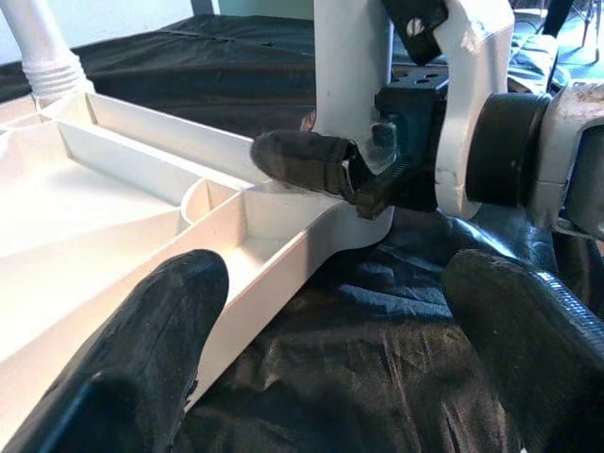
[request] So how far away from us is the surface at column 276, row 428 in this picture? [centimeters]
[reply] Looks like 14.4 cm.
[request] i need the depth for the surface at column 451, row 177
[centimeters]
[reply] Close to 14.4 cm.
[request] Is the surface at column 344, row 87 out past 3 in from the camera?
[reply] yep
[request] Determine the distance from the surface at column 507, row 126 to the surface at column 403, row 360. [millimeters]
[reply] That's roughly 100 mm.
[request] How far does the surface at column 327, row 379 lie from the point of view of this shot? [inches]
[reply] Around 6.2 in.
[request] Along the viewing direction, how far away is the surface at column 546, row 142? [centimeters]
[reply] Maybe 12.8 cm.
